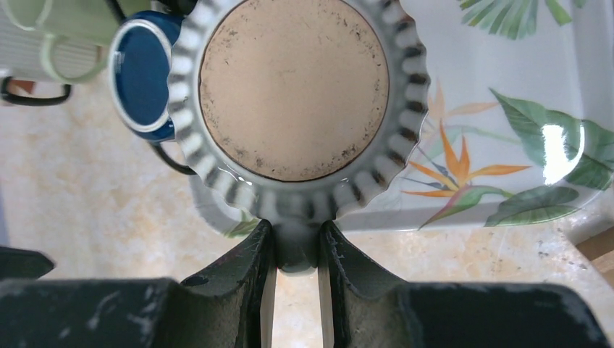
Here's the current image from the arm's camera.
Operator: Let me know the depth of pixel (30, 154). Report lengths in cm. Round it. Say it as you would aloud.
Robot: Forty-six centimetres.
Operator: Let me know the depth of pixel (394, 322). Report lengths in cm. Round it. Say it as you would aloud.
Robot: Three centimetres.
Operator: Let me know the depth of pixel (274, 170). Report lengths in cm. Round it. Say it as you would aloud.
Robot: Ten centimetres.
Operator: Let me know the depth of pixel (201, 131). Report lengths in cm. Round it. Say it as you would aloud.
Robot: Ten centimetres.
